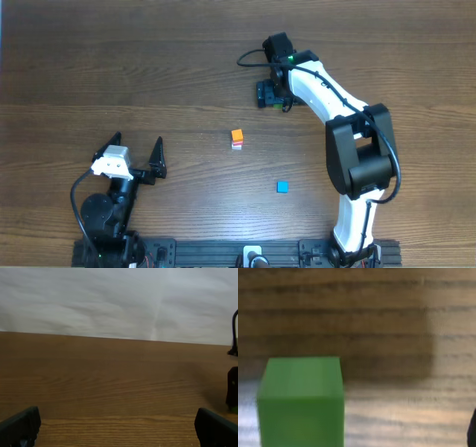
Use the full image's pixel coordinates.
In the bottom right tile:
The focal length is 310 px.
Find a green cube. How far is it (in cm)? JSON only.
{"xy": [299, 409], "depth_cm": 9.4}
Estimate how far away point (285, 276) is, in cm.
10.8
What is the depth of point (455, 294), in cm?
11.2
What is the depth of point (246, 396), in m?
0.122
